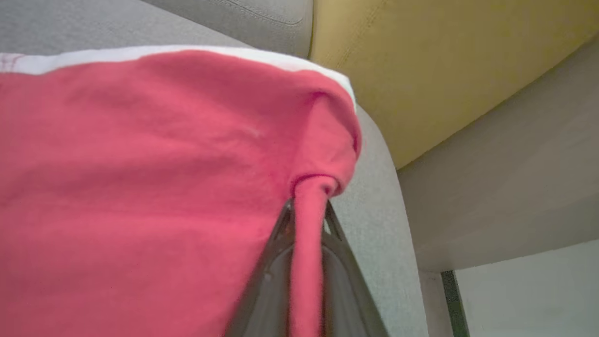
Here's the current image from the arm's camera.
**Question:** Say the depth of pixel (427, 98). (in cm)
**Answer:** That's 39.1 cm.

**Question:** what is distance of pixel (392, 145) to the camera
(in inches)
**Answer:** It's roughly 19.1 in from the lens.

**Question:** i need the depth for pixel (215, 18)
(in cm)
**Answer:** Depth: 35.0 cm.

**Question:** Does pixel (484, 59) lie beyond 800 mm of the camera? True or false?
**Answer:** false

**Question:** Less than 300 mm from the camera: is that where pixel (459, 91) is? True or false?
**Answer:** false

